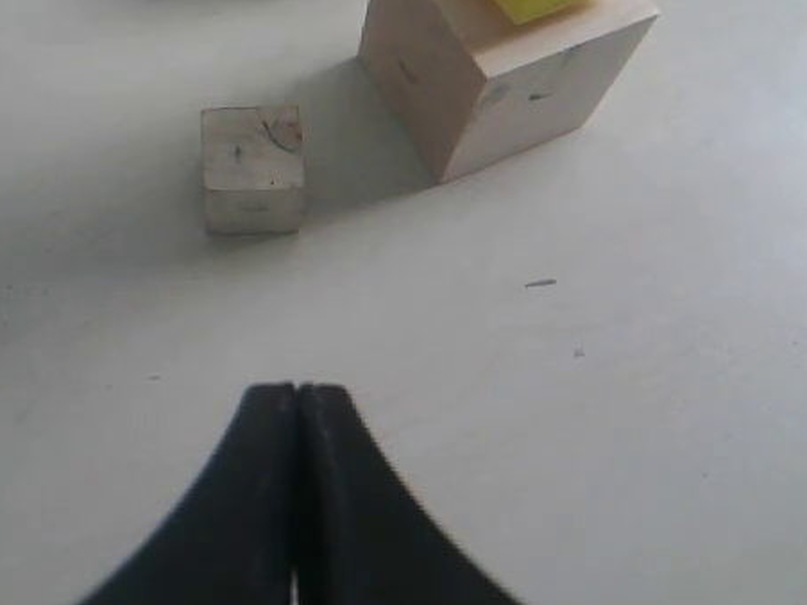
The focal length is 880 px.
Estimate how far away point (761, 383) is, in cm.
35.8
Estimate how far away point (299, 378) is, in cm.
34.5
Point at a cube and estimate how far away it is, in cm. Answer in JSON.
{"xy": [480, 86], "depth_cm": 32.6}
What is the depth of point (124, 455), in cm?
32.7
